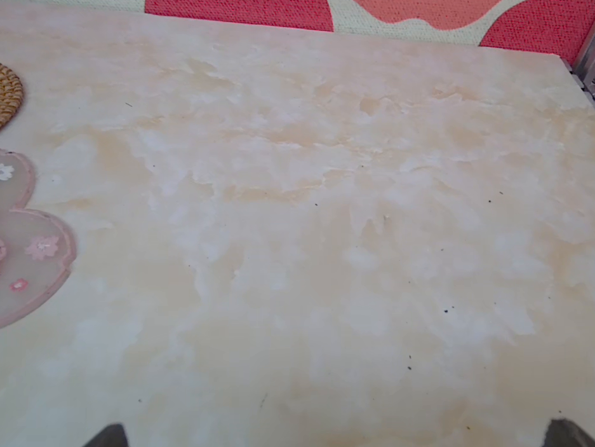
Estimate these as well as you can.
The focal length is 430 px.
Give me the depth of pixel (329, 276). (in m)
approx. 0.216 metres
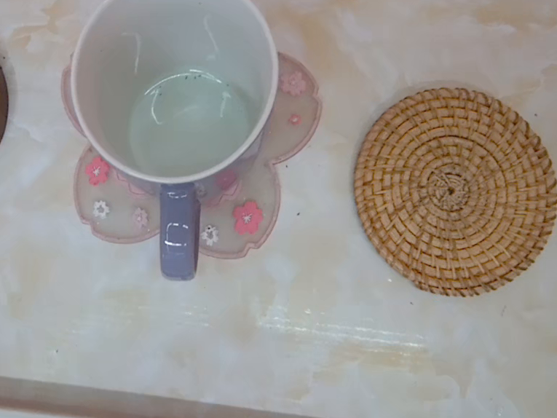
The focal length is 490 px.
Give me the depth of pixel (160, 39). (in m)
approx. 0.238 metres
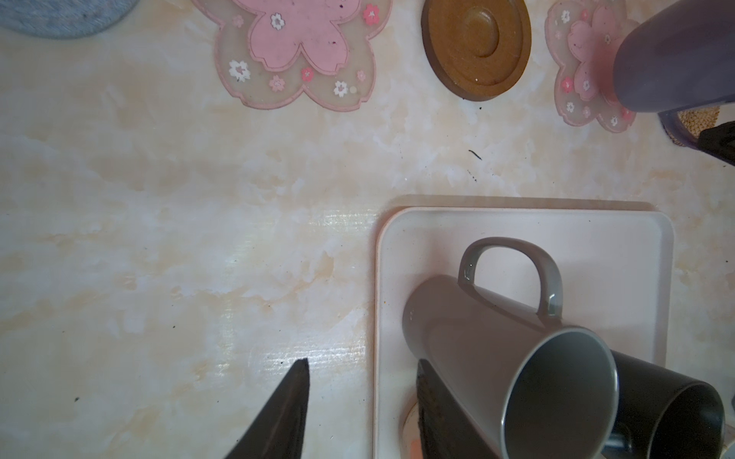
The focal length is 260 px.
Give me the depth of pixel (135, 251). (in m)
approx. 0.175 metres
